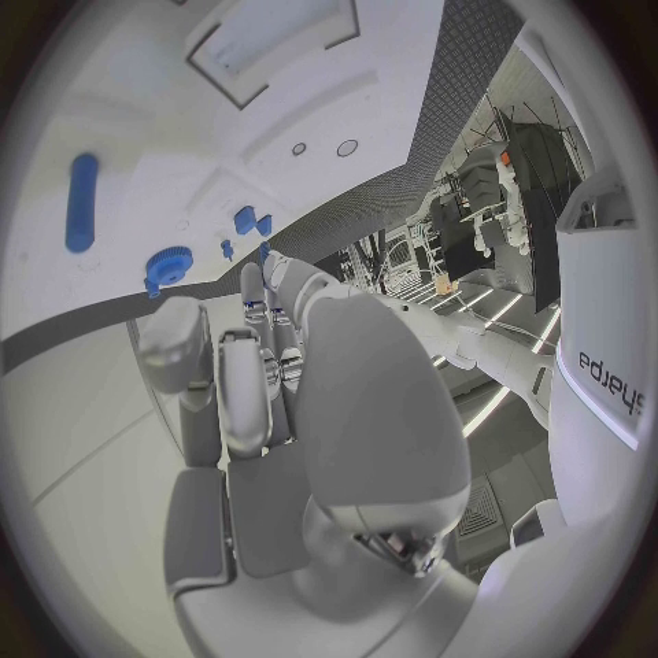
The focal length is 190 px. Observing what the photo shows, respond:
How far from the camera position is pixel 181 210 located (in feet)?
0.419

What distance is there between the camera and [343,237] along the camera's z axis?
1.625 feet

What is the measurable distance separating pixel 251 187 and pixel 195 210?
0.058 m

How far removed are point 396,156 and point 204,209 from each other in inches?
9.18

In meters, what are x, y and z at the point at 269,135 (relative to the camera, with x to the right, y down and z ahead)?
(-0.039, -0.112, 0.103)

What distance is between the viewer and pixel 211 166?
0.347 ft

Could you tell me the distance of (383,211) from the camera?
1.313ft

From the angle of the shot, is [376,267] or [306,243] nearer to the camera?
[306,243]

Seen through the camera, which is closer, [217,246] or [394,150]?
[394,150]

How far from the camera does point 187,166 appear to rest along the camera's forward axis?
92 millimetres

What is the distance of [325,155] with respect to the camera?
0.484ft

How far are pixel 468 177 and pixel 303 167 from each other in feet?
5.366

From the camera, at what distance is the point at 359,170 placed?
0.643 ft

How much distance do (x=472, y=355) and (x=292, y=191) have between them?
481 millimetres

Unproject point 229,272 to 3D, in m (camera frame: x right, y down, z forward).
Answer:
(-0.203, -0.098, 0.366)

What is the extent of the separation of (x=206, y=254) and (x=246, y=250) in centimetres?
8.0

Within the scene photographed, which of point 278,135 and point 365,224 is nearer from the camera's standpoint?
point 278,135

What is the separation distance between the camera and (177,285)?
26.9 cm

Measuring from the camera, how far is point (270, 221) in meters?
0.219

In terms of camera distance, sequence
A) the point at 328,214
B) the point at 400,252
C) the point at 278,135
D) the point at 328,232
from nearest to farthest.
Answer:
the point at 278,135, the point at 328,214, the point at 328,232, the point at 400,252

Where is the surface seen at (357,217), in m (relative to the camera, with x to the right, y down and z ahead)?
(0.076, -0.199, 0.380)

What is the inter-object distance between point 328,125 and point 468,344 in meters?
0.471

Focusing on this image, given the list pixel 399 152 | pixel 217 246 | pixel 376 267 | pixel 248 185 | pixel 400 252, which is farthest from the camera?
pixel 400 252
